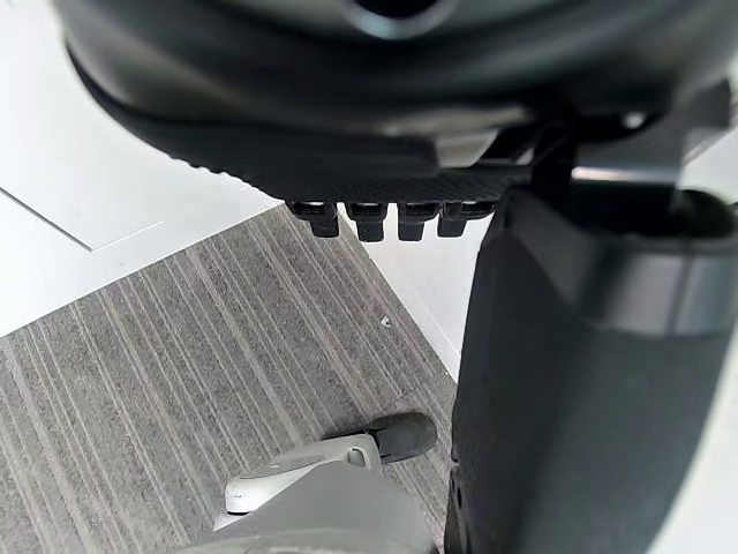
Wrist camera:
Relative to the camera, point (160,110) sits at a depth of 5 cm.
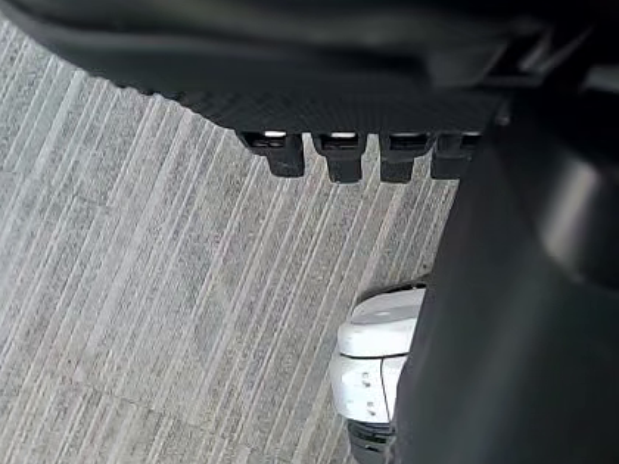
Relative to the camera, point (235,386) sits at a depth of 61 cm.
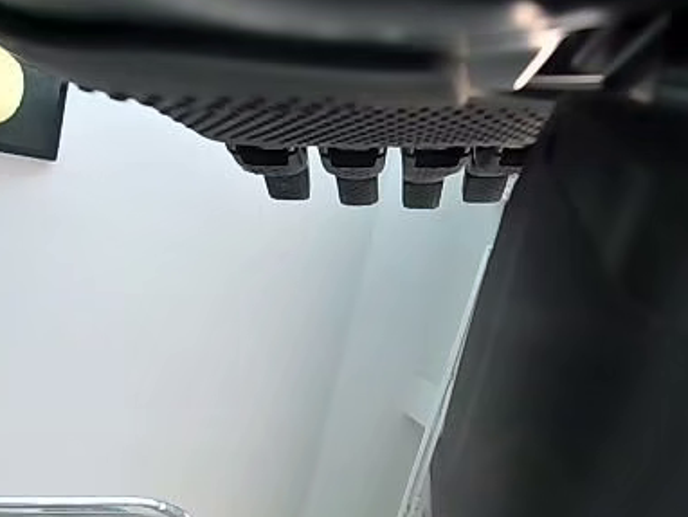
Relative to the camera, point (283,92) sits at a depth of 6 cm.
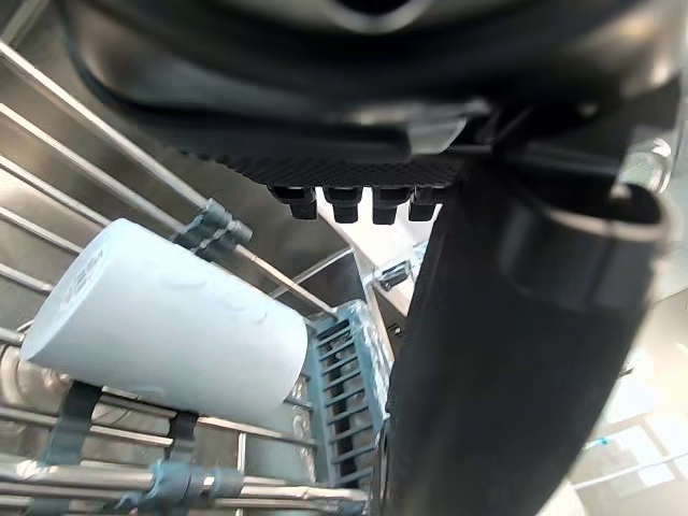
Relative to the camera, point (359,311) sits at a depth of 37 cm.
